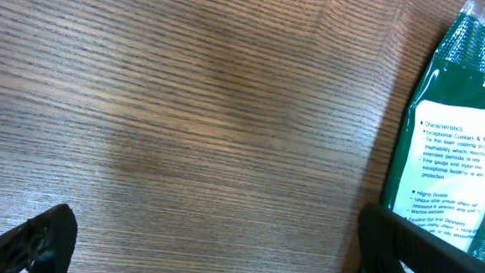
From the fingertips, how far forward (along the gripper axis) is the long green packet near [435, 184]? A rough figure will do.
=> 0.04 m.
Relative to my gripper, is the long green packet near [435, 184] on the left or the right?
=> Right.
